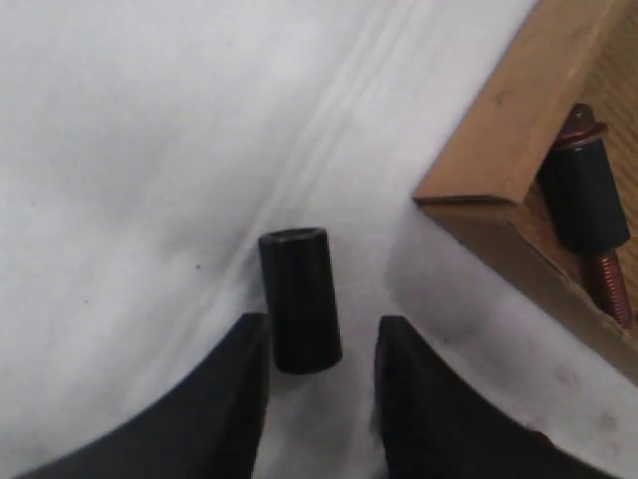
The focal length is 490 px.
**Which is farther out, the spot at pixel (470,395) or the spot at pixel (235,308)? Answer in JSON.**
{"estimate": "spot at pixel (235,308)"}

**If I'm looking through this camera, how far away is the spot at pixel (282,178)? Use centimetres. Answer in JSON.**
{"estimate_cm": 13.1}

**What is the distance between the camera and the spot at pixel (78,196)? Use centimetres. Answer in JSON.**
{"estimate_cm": 11.5}

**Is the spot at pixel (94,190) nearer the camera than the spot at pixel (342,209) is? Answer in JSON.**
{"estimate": true}

